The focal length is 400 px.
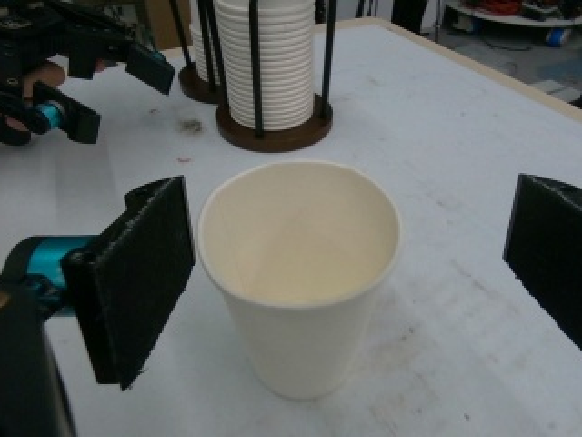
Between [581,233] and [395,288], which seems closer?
[581,233]

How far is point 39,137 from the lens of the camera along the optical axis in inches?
14.21

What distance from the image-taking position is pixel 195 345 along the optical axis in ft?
0.667

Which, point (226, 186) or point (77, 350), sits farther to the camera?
point (77, 350)

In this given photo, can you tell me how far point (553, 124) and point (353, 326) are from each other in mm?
344

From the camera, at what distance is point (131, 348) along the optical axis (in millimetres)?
75

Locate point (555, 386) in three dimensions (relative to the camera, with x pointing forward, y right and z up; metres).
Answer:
(0.177, 0.125, -0.080)

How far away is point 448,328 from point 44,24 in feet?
1.077

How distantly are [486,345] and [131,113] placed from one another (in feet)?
1.177

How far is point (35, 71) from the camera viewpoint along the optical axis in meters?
0.283

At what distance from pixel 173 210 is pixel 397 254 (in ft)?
0.234

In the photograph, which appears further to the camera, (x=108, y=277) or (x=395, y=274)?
(x=395, y=274)

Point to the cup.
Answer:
(301, 274)

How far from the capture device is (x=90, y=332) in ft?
0.227

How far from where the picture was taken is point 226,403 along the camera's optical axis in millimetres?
181

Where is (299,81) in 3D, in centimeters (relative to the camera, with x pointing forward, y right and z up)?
(31.9, 0.7, 11.1)

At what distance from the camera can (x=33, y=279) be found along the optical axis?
0.075 metres

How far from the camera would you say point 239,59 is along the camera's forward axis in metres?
0.302
